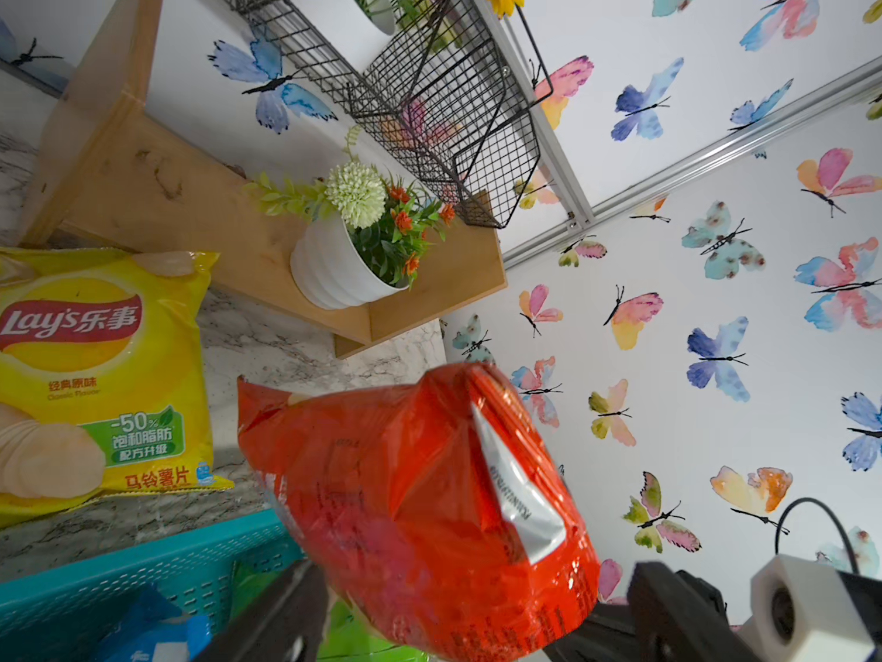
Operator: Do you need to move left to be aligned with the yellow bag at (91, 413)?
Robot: yes
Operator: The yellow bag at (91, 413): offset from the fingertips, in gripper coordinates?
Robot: 10.7 in left; 2.8 in down; 6.6 in forward
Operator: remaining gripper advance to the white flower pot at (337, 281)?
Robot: 15.3 in
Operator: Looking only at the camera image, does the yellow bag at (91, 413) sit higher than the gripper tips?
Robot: yes
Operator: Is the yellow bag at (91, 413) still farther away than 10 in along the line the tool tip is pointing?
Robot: no
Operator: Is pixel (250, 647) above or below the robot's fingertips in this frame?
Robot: below
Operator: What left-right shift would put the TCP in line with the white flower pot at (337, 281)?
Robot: 6.5 in left
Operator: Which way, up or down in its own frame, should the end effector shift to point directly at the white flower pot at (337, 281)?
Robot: down
